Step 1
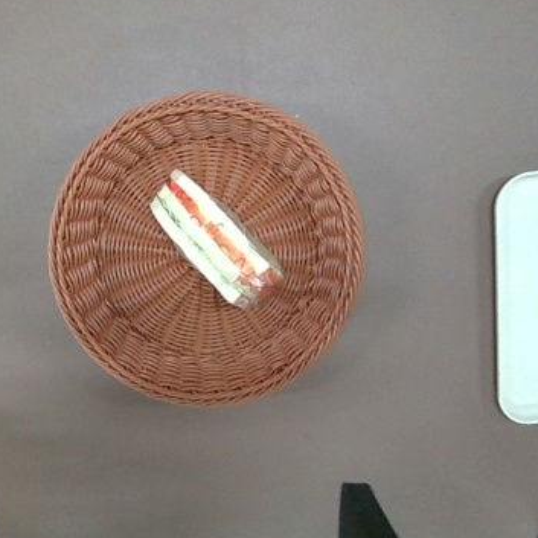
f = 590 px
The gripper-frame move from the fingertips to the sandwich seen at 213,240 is 1.4 centimetres to the right, 4.8 centimetres up and 35.0 centimetres forward.
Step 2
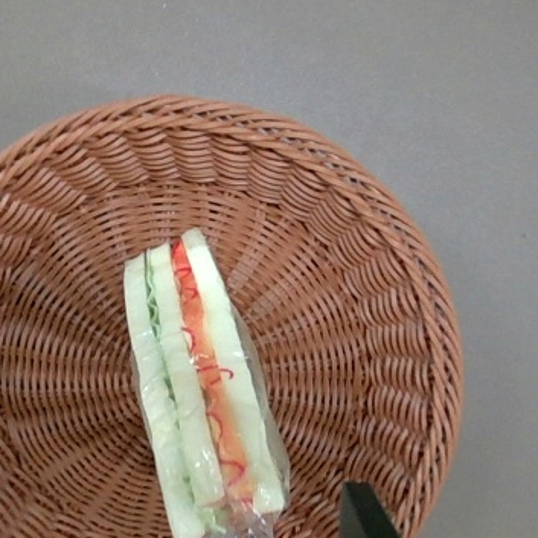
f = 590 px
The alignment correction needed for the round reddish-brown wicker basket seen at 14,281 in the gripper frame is 10.0 centimetres to the left and 3.5 centimetres up.
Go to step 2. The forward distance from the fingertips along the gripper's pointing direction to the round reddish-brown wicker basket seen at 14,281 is 18.1 centimetres.
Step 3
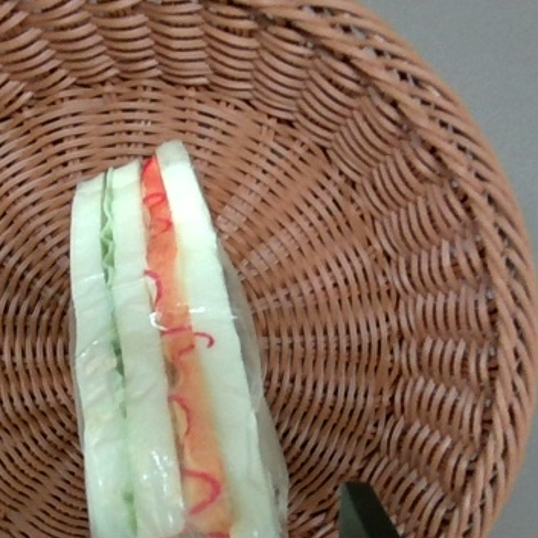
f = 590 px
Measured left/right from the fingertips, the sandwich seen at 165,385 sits 0.1 centimetres to the left.
